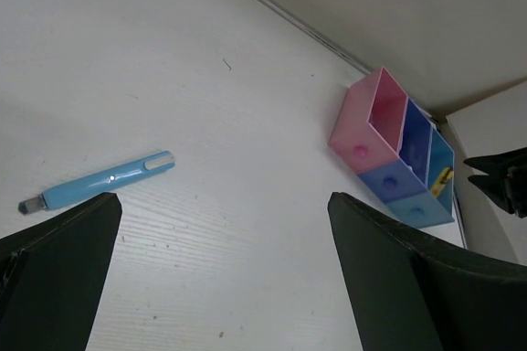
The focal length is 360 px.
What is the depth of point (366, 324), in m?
0.11
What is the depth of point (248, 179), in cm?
42.7
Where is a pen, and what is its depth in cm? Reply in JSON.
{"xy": [97, 182], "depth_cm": 31.0}
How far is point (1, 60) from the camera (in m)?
0.31
